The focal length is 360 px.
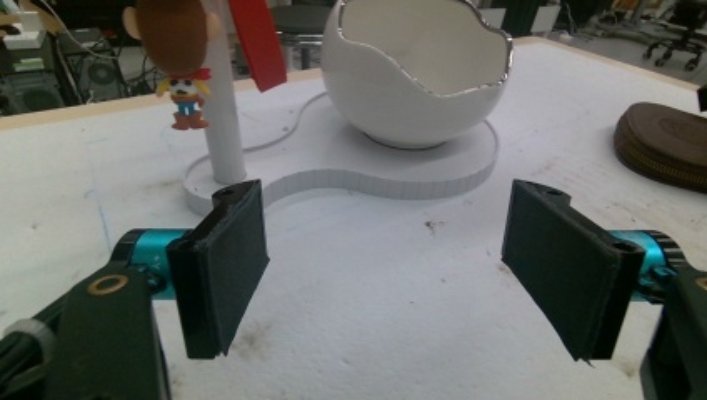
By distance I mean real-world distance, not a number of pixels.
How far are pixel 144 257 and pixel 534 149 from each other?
33.4cm

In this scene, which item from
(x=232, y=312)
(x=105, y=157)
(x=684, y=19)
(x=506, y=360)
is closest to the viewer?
(x=232, y=312)

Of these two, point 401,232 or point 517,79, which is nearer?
point 401,232

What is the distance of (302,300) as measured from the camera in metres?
0.176

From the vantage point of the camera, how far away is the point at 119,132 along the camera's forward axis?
11.26 inches

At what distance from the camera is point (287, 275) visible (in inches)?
7.39

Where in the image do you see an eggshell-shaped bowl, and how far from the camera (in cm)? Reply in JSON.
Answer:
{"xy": [424, 70], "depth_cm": 31.3}

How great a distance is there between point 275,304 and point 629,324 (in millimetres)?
178

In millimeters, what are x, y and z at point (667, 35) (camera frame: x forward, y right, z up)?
(3286, 2892, 1496)

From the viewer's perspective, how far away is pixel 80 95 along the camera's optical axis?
4.124ft

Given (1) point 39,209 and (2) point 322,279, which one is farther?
(1) point 39,209

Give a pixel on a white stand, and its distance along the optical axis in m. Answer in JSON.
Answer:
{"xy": [417, 164], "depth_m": 0.261}

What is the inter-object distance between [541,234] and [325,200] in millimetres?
163

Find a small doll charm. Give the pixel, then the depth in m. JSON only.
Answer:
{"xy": [179, 50], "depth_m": 0.145}

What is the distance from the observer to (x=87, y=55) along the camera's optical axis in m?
1.225

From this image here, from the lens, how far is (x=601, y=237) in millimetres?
73

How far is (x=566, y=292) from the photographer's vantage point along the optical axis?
0.080 m

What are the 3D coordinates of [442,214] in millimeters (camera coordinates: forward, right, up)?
(240, 60, -10)

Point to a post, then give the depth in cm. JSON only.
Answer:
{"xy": [219, 117], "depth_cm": 20.2}

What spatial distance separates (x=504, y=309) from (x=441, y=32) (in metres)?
0.224

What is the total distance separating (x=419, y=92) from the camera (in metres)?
0.215
